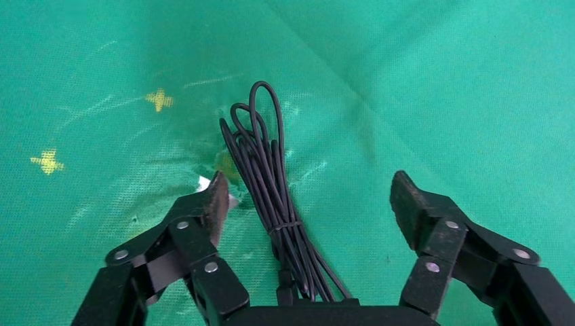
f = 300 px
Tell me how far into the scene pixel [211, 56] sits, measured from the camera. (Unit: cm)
19.1 cm.

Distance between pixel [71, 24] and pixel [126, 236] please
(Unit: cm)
13.8 cm.

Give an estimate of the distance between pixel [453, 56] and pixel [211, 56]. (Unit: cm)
17.0 cm.

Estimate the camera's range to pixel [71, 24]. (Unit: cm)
18.4 cm.

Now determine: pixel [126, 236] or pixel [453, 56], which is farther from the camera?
Pixel [453, 56].

